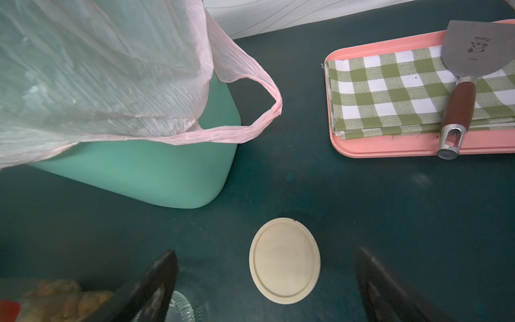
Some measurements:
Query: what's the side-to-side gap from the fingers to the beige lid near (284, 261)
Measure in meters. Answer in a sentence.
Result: Lining my fingers up with the beige lid near (284, 261) takes a sideways move of 0.022 meters right.
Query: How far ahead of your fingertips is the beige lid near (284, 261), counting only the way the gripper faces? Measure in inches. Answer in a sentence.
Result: Projected onto the approach axis, the distance from the fingertips to the beige lid near (284, 261) comes to 2.8 inches.
